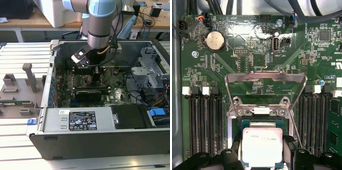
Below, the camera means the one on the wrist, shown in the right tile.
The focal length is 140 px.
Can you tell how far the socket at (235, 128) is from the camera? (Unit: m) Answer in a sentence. The socket at (235, 128) lies at roughly 0.162 m from the camera.
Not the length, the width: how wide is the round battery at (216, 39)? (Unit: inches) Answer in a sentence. The round battery at (216, 39) measures 0.8 in across.
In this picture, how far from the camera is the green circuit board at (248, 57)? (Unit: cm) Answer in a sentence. The range from the camera to the green circuit board at (248, 57) is 16.0 cm.
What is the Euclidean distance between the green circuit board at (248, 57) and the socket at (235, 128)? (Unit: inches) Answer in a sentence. The distance of the green circuit board at (248, 57) from the socket at (235, 128) is about 3.3 in.
